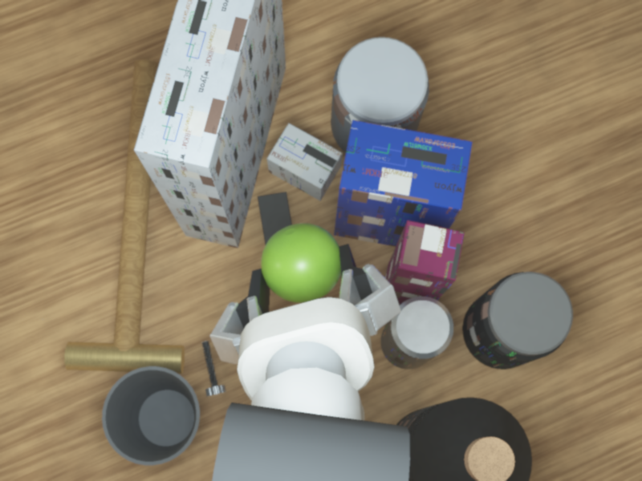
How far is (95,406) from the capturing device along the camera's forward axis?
93.7 cm

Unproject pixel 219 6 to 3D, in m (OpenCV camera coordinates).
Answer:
(-0.074, -0.170, 0.706)

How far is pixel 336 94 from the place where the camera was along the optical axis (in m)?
0.89

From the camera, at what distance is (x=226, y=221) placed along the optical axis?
852mm

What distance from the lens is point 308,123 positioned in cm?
99.8

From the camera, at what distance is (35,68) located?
1.01 meters

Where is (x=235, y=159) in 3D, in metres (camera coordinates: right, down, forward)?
(-0.071, -0.067, 0.803)

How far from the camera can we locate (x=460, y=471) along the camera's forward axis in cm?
65.4

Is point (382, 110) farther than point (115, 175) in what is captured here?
No

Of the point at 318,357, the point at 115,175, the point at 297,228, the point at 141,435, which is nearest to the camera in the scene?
the point at 318,357

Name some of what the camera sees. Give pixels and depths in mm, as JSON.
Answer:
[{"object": "box", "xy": [399, 182], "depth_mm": 793}]

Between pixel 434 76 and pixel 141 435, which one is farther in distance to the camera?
pixel 434 76

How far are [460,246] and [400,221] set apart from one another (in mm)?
109

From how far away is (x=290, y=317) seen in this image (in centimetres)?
61.8

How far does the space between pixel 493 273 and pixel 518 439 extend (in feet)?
0.99

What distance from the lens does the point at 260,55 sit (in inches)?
31.68

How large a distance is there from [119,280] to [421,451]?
15.03 inches
